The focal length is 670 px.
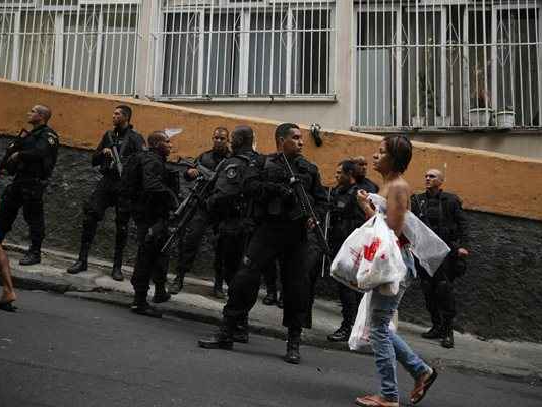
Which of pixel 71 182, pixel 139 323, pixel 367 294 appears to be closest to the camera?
pixel 367 294

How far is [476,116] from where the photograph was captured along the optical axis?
10122 mm

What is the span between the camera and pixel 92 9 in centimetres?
1135

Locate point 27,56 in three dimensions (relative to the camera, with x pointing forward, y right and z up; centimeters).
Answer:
(1145, -416, 252)

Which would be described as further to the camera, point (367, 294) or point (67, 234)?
point (67, 234)

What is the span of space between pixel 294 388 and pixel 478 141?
21.4 feet

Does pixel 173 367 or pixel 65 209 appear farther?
pixel 65 209

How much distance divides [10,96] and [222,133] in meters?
3.82

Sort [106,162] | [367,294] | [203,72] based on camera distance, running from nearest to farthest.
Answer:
[367,294]
[106,162]
[203,72]

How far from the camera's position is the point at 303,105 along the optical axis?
10.6 m

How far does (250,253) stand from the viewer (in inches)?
213

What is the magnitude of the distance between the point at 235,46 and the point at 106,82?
224 centimetres

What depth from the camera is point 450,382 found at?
5666mm

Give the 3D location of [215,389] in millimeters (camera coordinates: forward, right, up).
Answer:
(4344, -362, -1202)

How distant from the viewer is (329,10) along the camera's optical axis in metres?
10.8

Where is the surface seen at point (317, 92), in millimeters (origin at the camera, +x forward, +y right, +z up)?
(10673, 743, 1769)

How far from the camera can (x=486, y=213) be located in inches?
327

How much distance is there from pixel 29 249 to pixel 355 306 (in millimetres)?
3895

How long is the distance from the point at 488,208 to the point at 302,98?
11.8ft

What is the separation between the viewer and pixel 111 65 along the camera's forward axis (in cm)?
1114

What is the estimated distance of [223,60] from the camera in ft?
36.1

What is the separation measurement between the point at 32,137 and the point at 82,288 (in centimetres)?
185
